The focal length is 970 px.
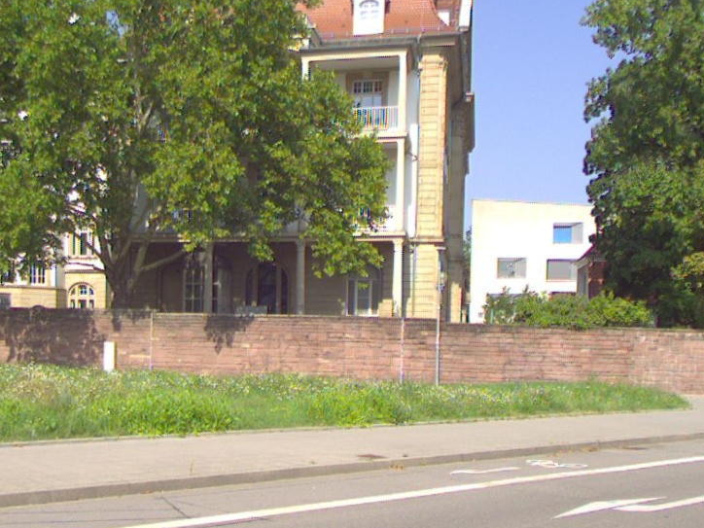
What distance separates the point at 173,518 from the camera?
8407 mm

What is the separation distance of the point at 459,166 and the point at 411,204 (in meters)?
12.0

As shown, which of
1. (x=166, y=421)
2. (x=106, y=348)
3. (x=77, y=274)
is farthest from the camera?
(x=77, y=274)

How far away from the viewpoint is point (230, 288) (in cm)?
4776

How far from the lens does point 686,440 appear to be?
18.6 metres

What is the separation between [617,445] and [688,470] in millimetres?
3488

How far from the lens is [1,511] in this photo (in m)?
8.31

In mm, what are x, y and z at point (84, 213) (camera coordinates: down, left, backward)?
(-1859, 9940, -35075)

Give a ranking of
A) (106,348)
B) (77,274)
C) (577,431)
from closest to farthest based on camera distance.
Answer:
(577,431) → (106,348) → (77,274)

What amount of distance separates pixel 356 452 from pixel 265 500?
373cm

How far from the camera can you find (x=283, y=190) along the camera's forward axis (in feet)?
123

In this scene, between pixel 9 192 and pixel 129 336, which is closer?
pixel 9 192

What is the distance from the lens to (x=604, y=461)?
14720mm

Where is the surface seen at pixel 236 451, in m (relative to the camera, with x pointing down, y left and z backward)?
(2.40, 1.54, -12.66)

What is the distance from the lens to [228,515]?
8.66m

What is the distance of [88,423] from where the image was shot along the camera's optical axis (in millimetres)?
13227

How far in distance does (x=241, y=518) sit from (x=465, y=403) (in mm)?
12373

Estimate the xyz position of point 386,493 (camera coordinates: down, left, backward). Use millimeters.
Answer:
(2401, -365, -10519)

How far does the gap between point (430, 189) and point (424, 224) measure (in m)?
1.58

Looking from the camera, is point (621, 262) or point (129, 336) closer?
point (129, 336)

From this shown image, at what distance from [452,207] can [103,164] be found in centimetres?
2859

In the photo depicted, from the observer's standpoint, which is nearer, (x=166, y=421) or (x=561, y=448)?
(x=166, y=421)

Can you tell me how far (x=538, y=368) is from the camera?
1377 inches
